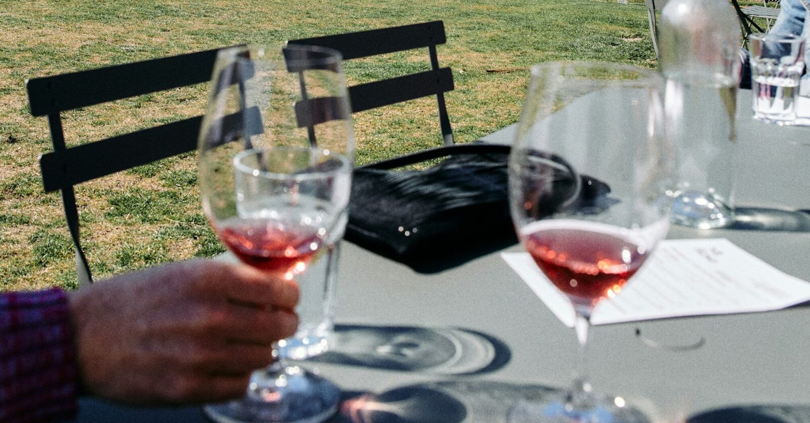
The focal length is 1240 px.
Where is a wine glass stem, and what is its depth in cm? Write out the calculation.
Position in the image: (582, 374)
Edges: (580, 408), (583, 314)
Size in the image = √((583 − 580)² + (408 − 314)²) = 94 px
True size ≈ 5.1 cm
Depth = focal length × true size ÷ size in the image = 1240 × 5.1 ÷ 94 = 67.3 cm
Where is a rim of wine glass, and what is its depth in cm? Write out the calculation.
Position in the image: (603, 64)
Edges: (532, 65), (662, 77)
Size in the image = √((662 − 532)² + (77 − 65)²) = 131 px
True size ≈ 7.0 cm
Depth = focal length × true size ÷ size in the image = 1240 × 7.0 ÷ 131 = 66.3 cm
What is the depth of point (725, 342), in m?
0.777
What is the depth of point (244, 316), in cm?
64.9
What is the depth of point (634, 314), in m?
0.805
